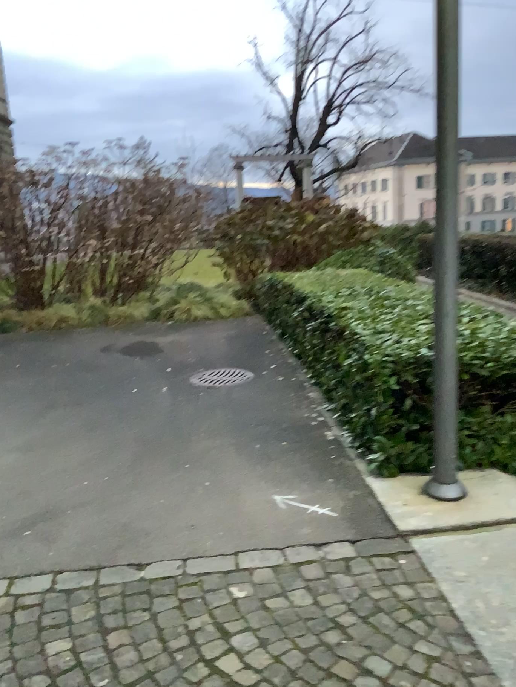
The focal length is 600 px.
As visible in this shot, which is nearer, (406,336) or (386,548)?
(386,548)

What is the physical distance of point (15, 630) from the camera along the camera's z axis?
2.28 m

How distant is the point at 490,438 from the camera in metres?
3.37

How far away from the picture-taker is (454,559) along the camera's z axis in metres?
2.60

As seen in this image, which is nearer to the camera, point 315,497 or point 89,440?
point 315,497

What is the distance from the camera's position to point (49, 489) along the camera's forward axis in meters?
3.43

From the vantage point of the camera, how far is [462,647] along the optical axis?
6.91ft

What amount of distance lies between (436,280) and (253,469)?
154cm

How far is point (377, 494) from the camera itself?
3.17m

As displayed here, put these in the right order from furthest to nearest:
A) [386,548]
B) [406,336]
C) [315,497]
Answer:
1. [406,336]
2. [315,497]
3. [386,548]

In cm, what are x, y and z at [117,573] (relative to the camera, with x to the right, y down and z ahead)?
(-60, 99, 259)

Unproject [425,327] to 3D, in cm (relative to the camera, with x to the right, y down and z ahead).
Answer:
(107, -10, 384)

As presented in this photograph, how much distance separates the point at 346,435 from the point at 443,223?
167cm

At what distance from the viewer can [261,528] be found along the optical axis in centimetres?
291

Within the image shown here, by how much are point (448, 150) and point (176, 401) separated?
3.06m

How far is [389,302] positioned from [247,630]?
117 inches

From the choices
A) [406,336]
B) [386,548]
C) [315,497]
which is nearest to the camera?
[386,548]

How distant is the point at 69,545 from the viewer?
2.82 m

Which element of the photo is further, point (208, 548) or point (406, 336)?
point (406, 336)

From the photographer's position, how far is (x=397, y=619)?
226cm

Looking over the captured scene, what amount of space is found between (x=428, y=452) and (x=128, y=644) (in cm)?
192

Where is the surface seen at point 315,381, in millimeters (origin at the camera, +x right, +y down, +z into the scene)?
(466, 310, 4877)

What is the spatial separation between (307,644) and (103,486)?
5.54 ft
